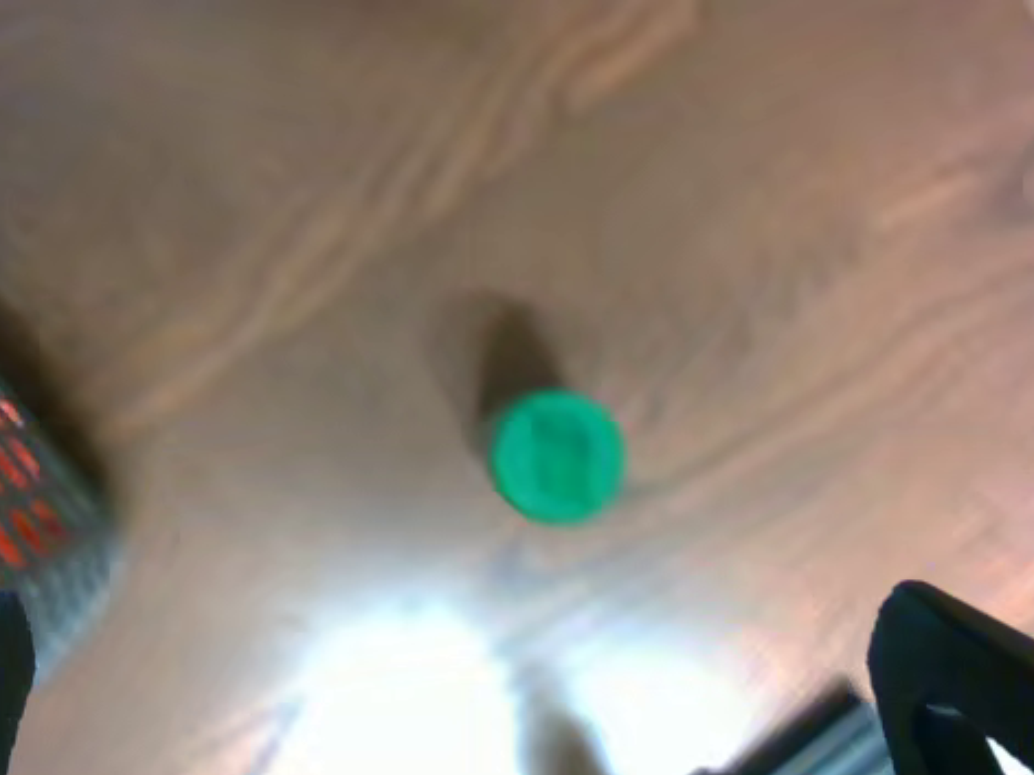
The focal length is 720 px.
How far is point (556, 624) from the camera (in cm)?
43.1
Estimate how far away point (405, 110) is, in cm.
42.3
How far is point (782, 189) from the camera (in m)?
0.435
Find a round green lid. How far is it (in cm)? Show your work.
Pixel: (556, 440)
Endpoints: (490, 456), (624, 456)
Span in pixels = 624 - 490 = 134 px
Actual span ≈ 6.5 cm
Depth = focal length · actual span / span in pixels = 720 · 6.5 / 134 = 34.9 cm
